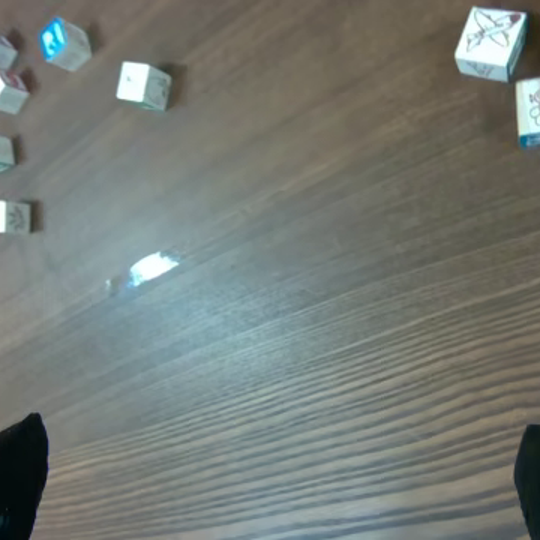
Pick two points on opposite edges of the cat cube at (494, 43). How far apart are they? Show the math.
Actual size: about 3.3 cm
Endpoints: (463, 37), (521, 49)
Size in pixels = sqrt((521 - 463)^2 + (49 - 37)^2) = 59 px
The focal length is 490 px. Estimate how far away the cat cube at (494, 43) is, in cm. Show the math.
Depth = focal length * actual size / size in pixels = 490 * 3.3 / 59 = 27.4 cm
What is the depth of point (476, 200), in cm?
30.9
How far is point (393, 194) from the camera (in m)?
0.333
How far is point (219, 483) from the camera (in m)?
0.401
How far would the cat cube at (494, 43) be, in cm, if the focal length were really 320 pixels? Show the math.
Depth = focal length * actual size / size in pixels = 320 * 3.3 / 59 = 17.9 cm
